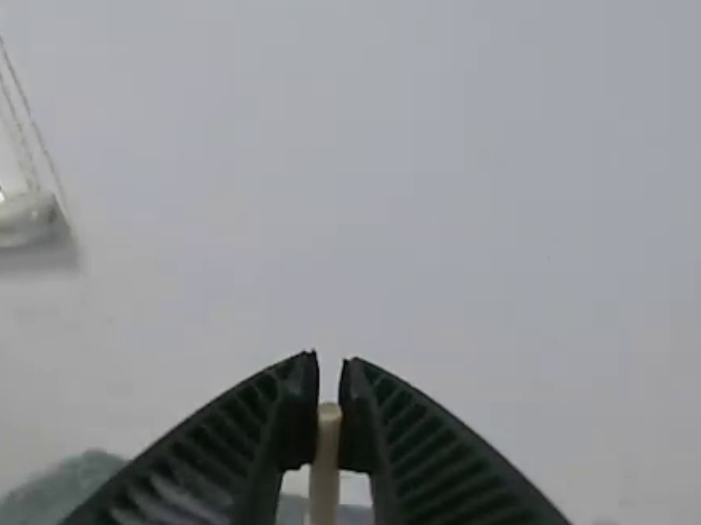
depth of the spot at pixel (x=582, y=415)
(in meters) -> around 0.417 meters
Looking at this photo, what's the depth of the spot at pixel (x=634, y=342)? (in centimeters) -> around 38.1 centimeters
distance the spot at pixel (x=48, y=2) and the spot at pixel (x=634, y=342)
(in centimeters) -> around 41.1 centimeters
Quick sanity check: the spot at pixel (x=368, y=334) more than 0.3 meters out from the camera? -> yep
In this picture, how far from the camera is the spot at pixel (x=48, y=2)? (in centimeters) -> around 46.4 centimeters
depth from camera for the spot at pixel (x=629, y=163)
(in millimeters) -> around 340 millimeters
